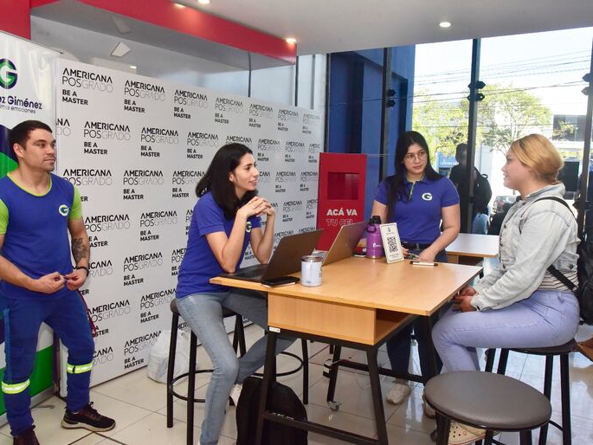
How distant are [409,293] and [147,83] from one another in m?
2.38

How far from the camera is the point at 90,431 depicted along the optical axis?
8.56ft

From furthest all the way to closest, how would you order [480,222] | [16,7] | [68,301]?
1. [480,222]
2. [16,7]
3. [68,301]

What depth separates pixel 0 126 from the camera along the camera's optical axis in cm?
248

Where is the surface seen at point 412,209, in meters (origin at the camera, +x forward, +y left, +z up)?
(2.96, -0.68, 0.08)

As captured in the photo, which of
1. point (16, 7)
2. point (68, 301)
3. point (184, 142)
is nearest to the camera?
point (68, 301)

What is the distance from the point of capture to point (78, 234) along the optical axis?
260cm

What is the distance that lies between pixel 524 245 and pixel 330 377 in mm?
1485

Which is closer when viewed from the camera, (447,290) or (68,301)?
(447,290)

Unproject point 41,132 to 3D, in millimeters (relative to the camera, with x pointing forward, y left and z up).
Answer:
(2298, 1170, 415)

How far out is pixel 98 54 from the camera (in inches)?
147

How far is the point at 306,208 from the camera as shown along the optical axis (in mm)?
5246

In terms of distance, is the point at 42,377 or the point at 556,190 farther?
the point at 42,377

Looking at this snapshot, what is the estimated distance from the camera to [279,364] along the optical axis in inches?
138

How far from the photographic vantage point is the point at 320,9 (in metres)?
3.85

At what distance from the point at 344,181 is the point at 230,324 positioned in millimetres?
2218

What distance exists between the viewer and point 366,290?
1942mm

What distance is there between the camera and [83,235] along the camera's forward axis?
103 inches

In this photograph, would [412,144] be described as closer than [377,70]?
Yes

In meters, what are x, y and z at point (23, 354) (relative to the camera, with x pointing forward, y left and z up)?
(2.29, 1.25, -0.60)

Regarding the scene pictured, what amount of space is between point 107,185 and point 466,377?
2.39 meters

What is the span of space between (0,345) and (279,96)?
4049mm

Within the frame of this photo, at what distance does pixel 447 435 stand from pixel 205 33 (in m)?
3.35
